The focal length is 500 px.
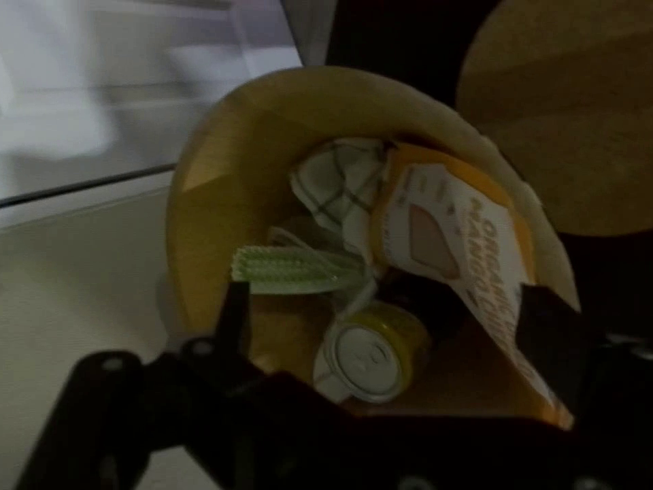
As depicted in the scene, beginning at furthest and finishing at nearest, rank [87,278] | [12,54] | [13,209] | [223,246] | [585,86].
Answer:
[12,54]
[13,209]
[87,278]
[223,246]
[585,86]

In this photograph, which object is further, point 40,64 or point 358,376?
point 40,64

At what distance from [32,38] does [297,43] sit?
2.381 feet

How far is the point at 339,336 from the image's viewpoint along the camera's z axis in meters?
0.33

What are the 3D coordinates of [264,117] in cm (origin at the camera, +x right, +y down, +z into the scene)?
(-4.2, -8.5, 33.0)

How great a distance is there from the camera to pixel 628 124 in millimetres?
337

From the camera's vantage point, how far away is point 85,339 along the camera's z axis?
0.49 metres

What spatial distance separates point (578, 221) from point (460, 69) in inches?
5.52

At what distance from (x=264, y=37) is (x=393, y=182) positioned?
997 millimetres

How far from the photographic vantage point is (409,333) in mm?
318

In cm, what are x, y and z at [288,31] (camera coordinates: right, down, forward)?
(-10.0, -55.0, 128.5)

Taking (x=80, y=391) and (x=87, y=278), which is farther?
(x=87, y=278)

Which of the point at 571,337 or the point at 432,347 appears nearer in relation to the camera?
the point at 571,337

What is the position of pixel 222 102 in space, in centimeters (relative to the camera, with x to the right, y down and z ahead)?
(-6.7, -9.2, 32.0)

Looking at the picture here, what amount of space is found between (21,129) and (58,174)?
3.05 inches

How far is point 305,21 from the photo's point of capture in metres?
1.28

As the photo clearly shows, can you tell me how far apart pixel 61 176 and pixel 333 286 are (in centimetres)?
53.8

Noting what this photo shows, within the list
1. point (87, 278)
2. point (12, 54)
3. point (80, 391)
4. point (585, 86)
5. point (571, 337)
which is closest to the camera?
point (80, 391)

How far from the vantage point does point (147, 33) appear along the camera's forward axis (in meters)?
0.90

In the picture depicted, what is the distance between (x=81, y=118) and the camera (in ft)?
2.52

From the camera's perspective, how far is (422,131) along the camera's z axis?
0.951 feet

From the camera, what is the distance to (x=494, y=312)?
264 millimetres

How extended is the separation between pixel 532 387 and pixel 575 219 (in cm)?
14.4
